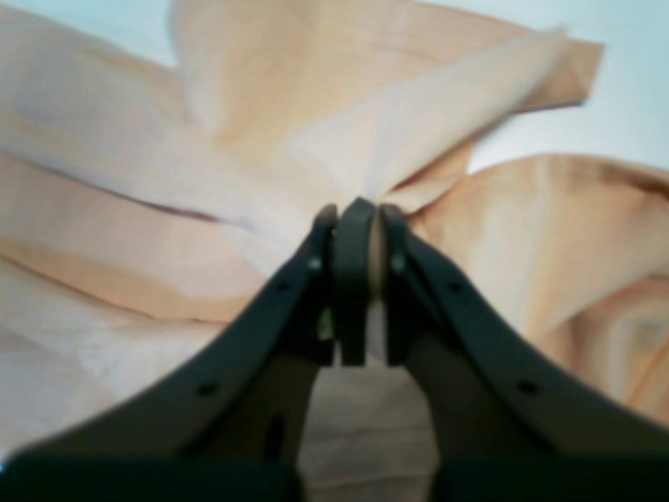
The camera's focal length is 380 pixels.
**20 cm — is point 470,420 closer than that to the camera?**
Yes

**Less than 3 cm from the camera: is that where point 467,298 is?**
No

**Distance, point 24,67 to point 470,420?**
roughly 30 cm

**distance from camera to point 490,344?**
About 6 cm from the camera.

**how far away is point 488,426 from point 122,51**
Somewhere around 27 cm.

